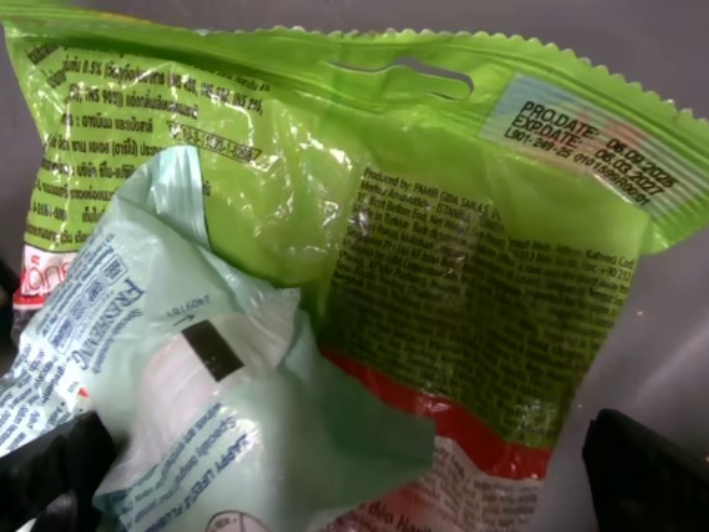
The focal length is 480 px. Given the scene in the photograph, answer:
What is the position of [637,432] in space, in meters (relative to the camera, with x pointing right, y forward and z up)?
(0.048, 0.081, -0.028)

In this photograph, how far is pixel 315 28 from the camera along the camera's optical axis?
0.109 m

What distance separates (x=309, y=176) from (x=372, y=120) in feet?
0.057

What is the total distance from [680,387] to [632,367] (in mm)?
12

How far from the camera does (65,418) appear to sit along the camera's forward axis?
0.085 m

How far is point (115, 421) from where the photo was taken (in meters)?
0.083

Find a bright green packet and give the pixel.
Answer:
[498,251]

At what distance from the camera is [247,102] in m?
0.094

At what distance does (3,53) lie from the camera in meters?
0.108

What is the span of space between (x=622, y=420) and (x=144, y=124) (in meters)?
0.107

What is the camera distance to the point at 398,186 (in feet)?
0.318

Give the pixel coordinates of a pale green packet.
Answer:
[219, 399]

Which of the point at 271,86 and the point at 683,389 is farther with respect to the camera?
the point at 683,389

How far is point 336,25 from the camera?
0.109 metres

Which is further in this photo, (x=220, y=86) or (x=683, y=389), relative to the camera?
(x=683, y=389)

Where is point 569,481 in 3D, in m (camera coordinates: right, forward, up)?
(0.060, 0.134, -0.060)

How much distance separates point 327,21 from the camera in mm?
109

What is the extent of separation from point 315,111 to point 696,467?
0.088m
